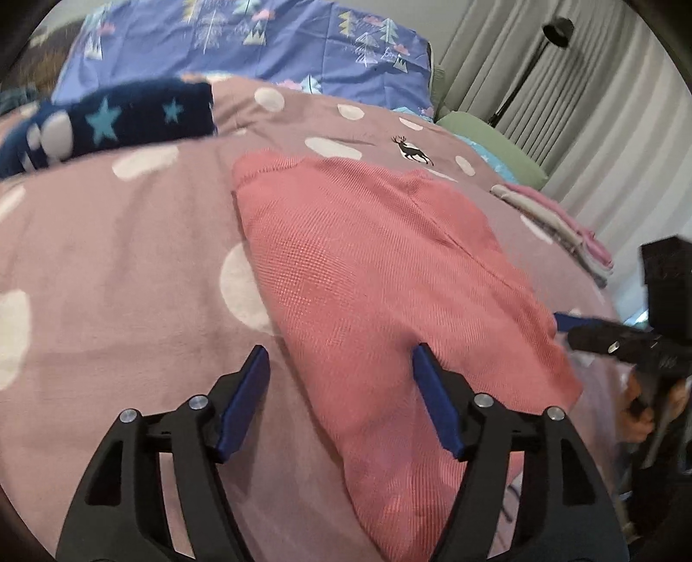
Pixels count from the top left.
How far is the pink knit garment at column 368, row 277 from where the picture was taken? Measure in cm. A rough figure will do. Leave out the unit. 13
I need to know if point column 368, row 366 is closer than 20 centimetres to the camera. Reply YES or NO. YES.
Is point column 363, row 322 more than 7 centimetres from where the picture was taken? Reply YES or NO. YES.
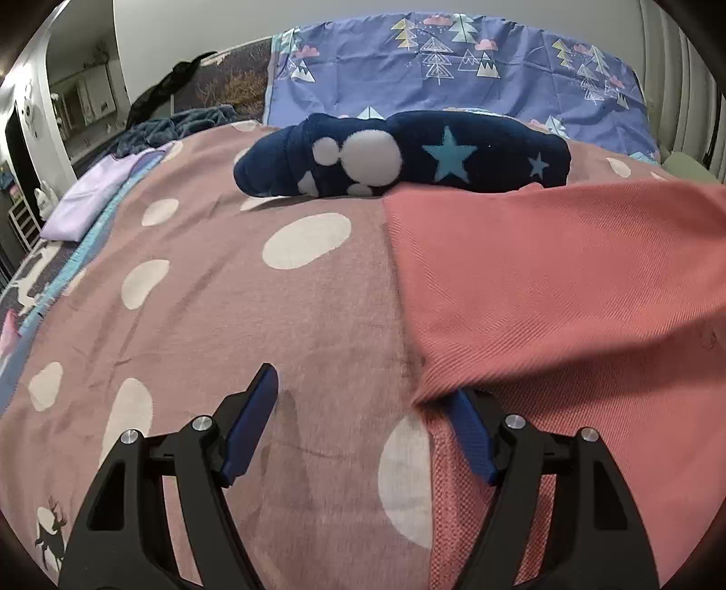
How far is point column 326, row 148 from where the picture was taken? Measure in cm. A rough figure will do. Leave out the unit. 25
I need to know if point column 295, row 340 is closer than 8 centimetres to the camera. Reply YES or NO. NO.
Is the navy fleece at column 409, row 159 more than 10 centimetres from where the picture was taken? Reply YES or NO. YES.
